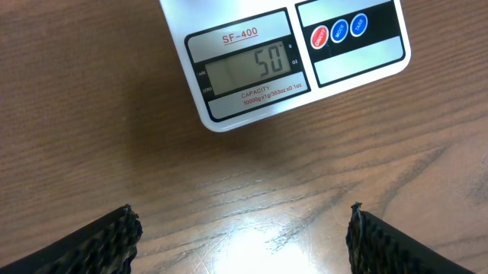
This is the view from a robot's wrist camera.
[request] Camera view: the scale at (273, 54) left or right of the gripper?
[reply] right
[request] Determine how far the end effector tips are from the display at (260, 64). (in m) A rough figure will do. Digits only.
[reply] 0.10
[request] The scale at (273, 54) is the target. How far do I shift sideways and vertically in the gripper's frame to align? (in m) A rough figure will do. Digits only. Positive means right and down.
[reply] 0.02, -0.05
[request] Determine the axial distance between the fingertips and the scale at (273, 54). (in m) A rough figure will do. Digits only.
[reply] 0.09
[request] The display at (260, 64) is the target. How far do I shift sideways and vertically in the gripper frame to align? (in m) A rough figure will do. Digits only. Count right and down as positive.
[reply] 0.01, -0.05
